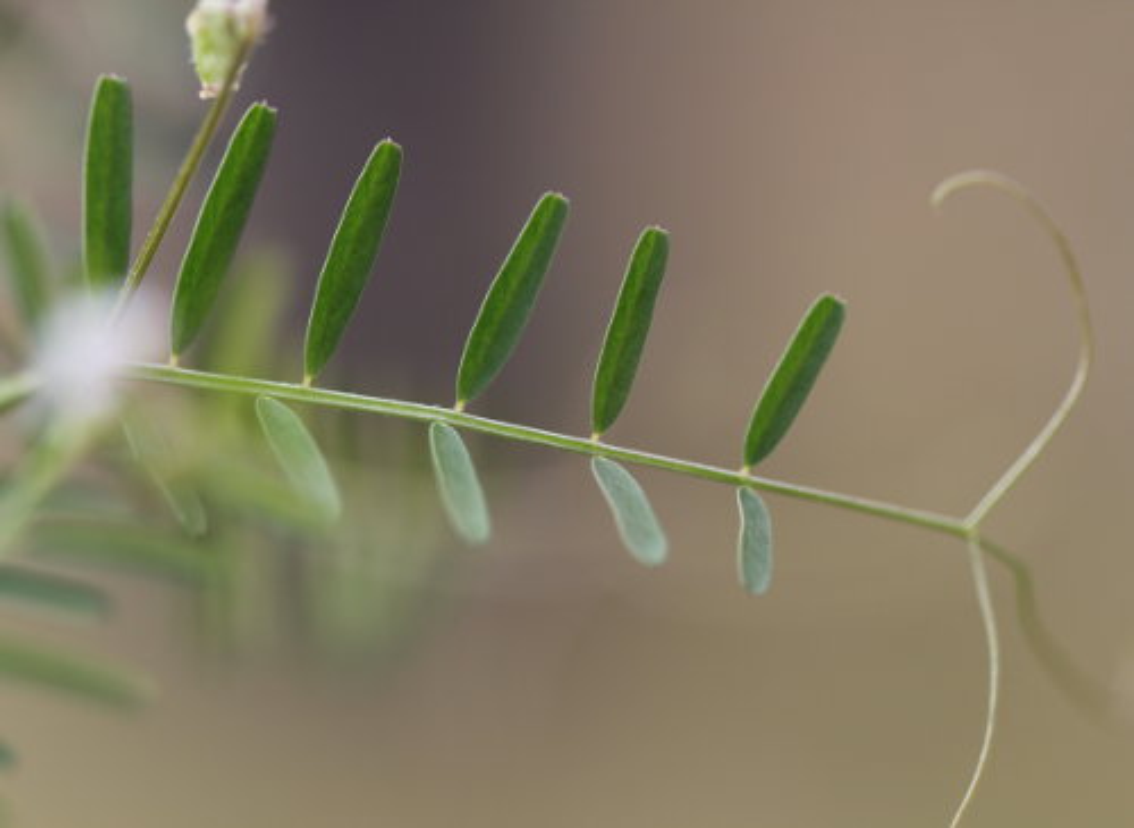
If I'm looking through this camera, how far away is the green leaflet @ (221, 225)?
0.098 m, roughly.
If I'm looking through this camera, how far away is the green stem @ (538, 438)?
0.089 m, roughly.
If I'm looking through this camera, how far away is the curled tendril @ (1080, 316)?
0.107 m, roughly.
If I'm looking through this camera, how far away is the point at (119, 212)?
0.097 m, roughly.
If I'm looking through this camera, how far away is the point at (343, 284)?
0.099 m, roughly.
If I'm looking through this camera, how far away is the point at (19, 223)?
0.115 m, roughly.
